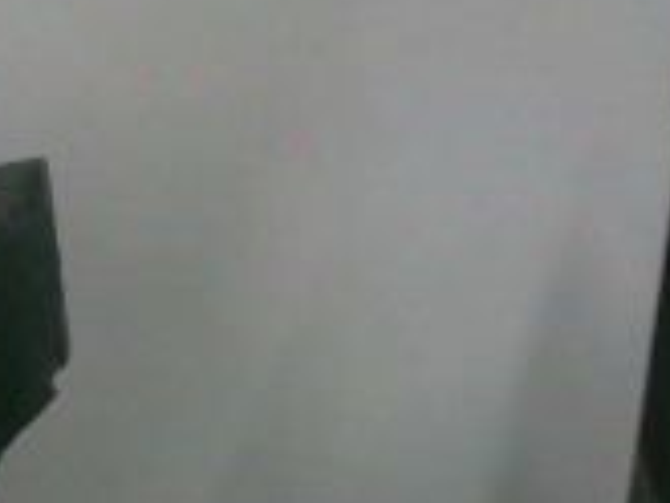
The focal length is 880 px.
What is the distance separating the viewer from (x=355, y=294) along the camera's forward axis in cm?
15.3

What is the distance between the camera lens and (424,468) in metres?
0.142

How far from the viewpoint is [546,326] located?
0.155 meters

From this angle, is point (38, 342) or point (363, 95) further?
point (363, 95)

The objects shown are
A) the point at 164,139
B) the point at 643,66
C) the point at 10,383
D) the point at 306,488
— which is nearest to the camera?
the point at 10,383

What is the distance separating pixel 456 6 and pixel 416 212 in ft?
0.174

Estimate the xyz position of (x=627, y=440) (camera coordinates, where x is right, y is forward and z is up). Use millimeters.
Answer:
(49, 147, -31)

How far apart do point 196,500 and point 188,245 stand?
42mm

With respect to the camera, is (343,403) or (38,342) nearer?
(38,342)

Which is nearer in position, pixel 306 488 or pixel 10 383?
pixel 10 383

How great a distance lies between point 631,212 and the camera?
0.548 ft

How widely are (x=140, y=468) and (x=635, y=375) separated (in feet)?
0.272

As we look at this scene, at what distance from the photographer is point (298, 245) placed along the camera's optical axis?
156 millimetres

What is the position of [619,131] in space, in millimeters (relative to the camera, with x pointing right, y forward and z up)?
(59, 176, 25)

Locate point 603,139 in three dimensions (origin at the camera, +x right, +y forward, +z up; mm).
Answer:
(55, 174, 23)

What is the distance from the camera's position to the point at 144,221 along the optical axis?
0.508 feet

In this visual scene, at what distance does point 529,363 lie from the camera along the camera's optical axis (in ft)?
0.496

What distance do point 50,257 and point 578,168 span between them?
0.366 feet

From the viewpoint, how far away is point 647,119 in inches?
7.01

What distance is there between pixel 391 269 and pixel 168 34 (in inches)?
2.56

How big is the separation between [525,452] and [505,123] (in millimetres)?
65

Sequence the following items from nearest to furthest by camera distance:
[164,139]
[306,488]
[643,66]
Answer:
1. [306,488]
2. [164,139]
3. [643,66]

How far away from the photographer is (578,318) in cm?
15.6
